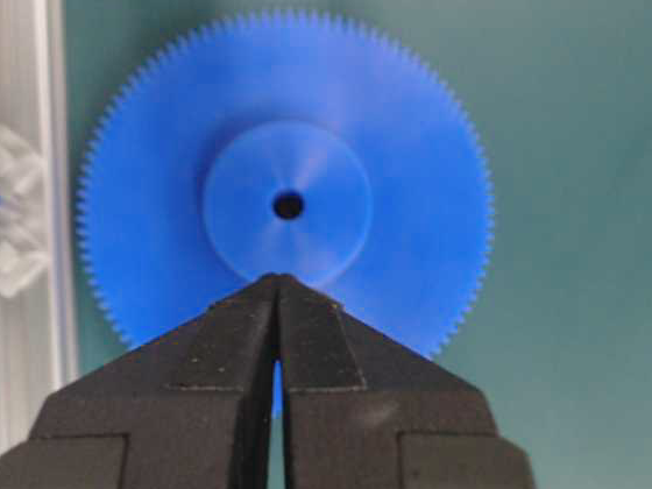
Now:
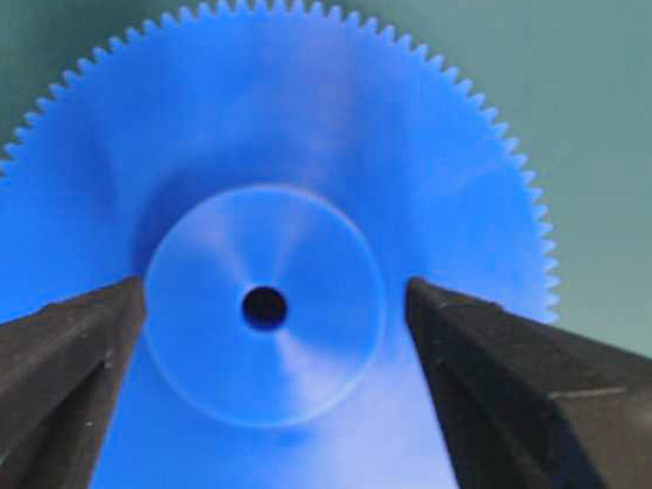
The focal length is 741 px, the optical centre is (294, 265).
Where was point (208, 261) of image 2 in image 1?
[253, 171]
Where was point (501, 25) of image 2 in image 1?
[455, 36]
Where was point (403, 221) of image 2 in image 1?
[389, 154]
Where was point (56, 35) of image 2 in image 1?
[155, 29]
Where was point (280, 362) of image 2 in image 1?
[300, 244]
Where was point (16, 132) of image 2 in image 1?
[125, 83]
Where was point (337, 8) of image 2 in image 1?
[345, 17]
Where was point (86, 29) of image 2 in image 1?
[175, 26]
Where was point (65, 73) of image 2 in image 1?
[161, 48]
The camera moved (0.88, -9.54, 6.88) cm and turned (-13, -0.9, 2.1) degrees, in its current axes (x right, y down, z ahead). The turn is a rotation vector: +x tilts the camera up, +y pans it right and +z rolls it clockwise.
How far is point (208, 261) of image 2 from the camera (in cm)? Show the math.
In image 1: (253, 171)
Lens distortion: small
Without the rotation = (253, 171) rotated by (13, 0.9, -2.1) degrees = (256, -6)
Disparity in y = -6 - 261 = -267 px
Pixels from centre = -6 - 265 = -271 px
Depth = (focal length × move down - pixels from centre × move ahead) / disparity = (741 × (-9.54) - (-271) × 6.88) / (-267) = (-7069.14 - (-1864.48)) / (-267) = -5204.66 / (-267) = 19.5 cm
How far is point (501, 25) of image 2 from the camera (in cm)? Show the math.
In image 1: (455, 36)
Lens distortion: small
Without the rotation = (455, 36) rotated by (13, 0.9, -2.1) degrees = (472, -174)
Disparity in y = -174 - 25 = -199 px
Pixels from centre = -174 - 265 = -439 px
Depth = (focal length × move down - pixels from centre × move ahead) / disparity = (741 × (-9.54) - (-439) × 6.88) / (-199) = (-7069.14 - (-3020.32)) / (-199) = -4048.82 / (-199) = 20.3 cm
